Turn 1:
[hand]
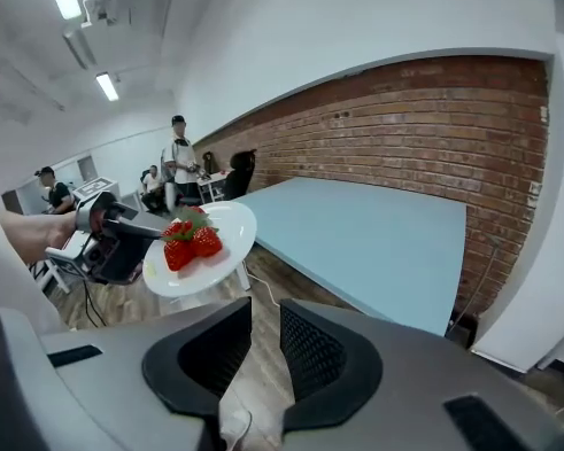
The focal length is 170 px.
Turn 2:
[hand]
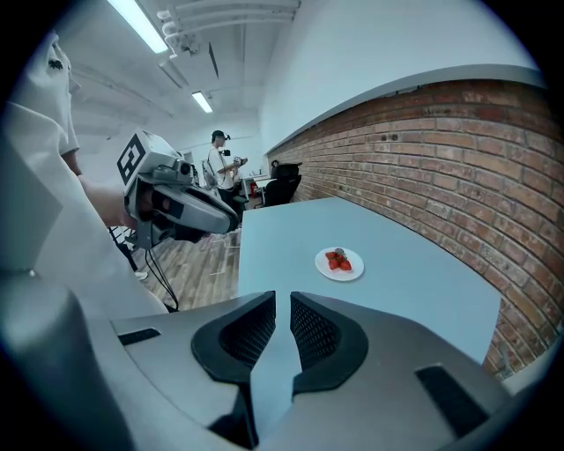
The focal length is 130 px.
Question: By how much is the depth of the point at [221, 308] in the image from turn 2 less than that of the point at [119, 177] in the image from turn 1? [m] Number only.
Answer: 2.851

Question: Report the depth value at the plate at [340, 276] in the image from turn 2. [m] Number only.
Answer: 0.344

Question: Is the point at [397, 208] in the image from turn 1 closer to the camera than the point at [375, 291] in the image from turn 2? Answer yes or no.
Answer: no

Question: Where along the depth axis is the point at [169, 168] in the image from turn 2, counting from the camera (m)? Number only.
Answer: 0.135

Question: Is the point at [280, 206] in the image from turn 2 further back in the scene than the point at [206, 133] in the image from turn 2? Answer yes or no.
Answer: no

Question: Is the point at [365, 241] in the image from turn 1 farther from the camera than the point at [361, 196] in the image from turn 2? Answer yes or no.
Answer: no

